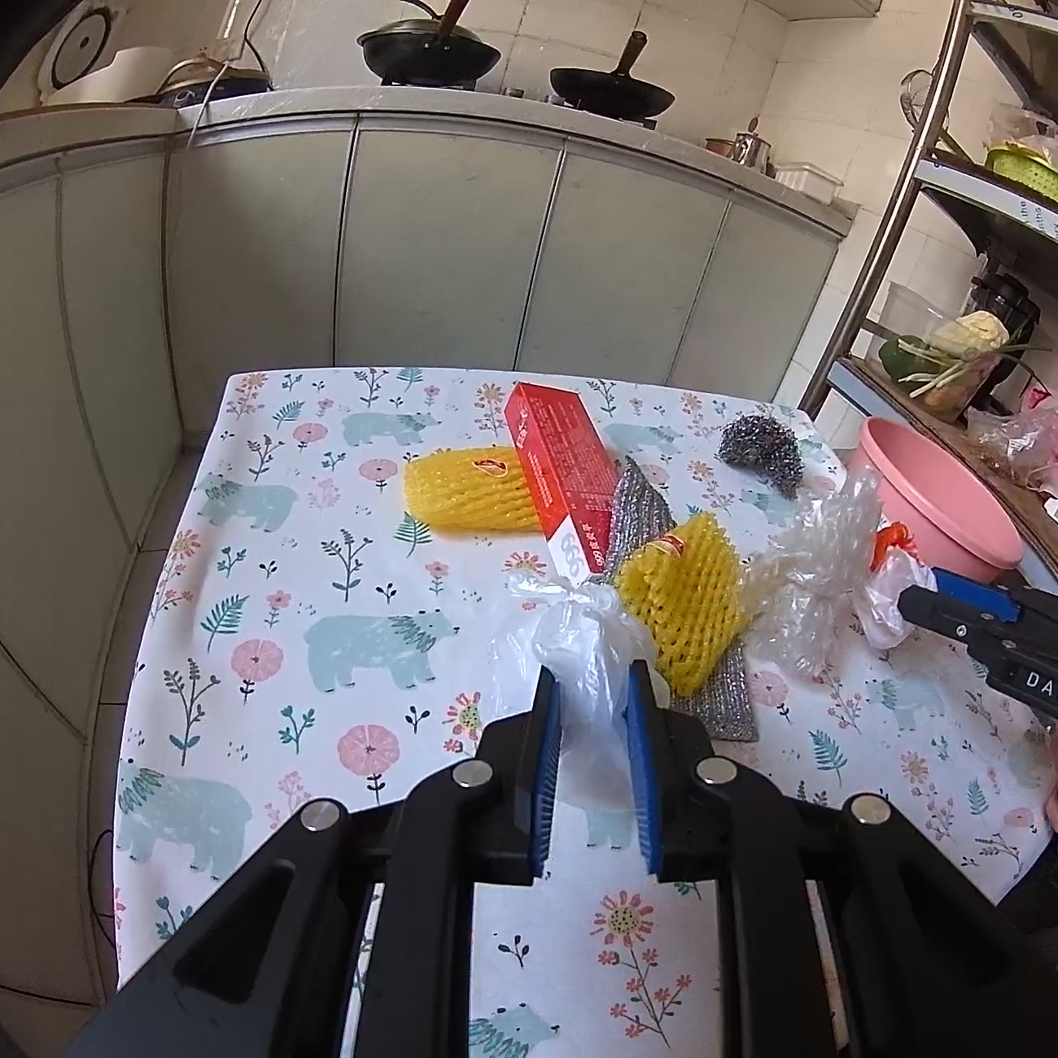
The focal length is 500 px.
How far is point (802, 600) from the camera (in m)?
0.226
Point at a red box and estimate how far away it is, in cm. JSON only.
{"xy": [569, 472], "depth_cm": 25.1}
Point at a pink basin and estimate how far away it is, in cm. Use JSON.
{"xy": [945, 538], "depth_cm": 35.6}
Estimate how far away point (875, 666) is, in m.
0.260
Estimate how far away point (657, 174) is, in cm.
81.1
